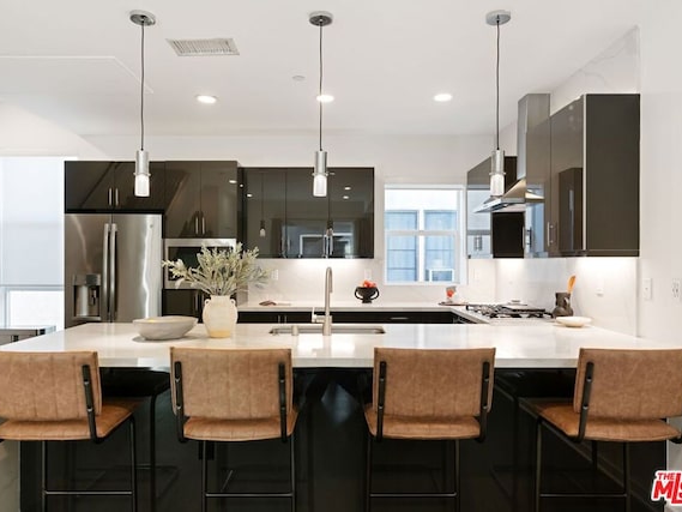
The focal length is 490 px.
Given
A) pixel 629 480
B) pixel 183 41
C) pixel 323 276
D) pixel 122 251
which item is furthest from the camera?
pixel 323 276

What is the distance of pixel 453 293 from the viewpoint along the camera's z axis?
4.95 m

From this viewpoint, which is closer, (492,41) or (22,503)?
(22,503)

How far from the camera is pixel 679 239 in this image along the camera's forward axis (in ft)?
7.87

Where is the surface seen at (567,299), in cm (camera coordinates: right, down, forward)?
(160, 31, 348)

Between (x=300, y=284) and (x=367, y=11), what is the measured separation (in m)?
3.06

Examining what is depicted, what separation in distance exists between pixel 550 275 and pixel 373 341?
6.82 ft

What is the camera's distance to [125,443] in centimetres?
233

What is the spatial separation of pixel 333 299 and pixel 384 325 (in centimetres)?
197

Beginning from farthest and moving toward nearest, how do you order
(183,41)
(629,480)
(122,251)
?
1. (122,251)
2. (183,41)
3. (629,480)

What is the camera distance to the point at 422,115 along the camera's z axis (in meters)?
4.39

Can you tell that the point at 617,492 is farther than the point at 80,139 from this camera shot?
No

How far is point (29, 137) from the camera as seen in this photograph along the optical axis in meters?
4.81

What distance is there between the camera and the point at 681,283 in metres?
2.38

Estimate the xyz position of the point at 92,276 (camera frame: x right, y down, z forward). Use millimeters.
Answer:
(-2224, 183, 4280)

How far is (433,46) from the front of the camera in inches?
116

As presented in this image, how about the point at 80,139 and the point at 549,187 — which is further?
the point at 80,139

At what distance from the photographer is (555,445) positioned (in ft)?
7.66

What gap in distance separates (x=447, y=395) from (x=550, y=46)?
2258mm

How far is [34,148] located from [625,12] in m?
5.12

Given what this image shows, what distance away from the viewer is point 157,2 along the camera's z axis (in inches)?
96.5

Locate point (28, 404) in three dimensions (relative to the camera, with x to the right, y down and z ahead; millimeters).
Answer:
(-1228, 583, 1867)

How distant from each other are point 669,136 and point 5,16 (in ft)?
11.5
